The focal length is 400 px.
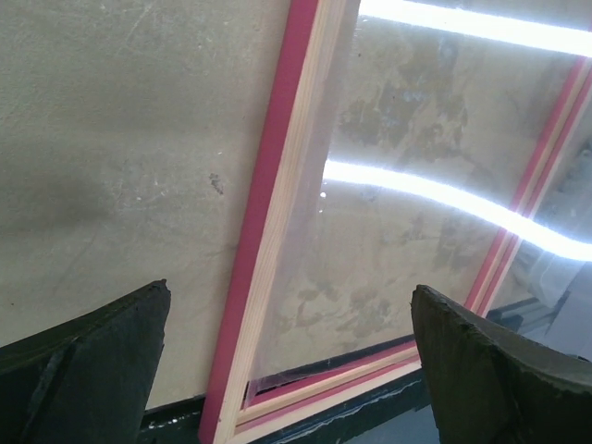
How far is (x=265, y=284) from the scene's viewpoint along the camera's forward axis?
214 millimetres

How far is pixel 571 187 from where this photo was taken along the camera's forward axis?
0.450 metres

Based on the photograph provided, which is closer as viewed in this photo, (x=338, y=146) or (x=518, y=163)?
(x=338, y=146)

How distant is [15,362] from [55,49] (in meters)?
0.108

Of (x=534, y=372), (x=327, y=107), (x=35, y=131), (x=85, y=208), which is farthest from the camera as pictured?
(x=327, y=107)

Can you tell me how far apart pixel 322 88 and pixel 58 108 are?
11.9cm

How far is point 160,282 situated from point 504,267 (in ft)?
1.362

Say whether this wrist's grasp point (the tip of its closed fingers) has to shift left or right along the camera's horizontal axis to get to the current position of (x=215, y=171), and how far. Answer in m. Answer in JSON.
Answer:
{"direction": "left", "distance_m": 0.036}

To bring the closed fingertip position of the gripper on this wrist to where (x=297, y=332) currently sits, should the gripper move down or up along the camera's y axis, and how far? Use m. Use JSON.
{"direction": "down", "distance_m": 0.053}

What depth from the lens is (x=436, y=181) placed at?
303 millimetres

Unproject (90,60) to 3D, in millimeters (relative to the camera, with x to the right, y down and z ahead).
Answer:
(-73, -57, 143)

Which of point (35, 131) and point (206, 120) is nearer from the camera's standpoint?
point (35, 131)

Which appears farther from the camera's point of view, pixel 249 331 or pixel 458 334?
pixel 249 331

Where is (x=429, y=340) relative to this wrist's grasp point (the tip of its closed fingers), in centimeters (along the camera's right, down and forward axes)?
(4.5, 1.3, -2.3)

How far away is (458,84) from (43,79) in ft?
0.790

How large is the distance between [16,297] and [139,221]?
5.5 centimetres

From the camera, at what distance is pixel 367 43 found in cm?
20.9

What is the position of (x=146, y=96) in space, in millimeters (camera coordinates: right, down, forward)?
(-59, -49, 159)

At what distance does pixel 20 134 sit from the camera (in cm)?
14.1

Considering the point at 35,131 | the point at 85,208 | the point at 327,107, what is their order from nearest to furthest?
the point at 35,131
the point at 85,208
the point at 327,107

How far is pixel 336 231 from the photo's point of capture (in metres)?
0.260

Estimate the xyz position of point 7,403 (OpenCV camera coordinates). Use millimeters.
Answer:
(-49, 31, 69)

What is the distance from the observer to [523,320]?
1.996 ft

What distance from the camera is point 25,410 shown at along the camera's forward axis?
2.89 inches

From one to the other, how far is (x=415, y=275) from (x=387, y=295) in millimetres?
36

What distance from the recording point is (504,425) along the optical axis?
0.077 metres

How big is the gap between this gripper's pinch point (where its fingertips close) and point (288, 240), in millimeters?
91
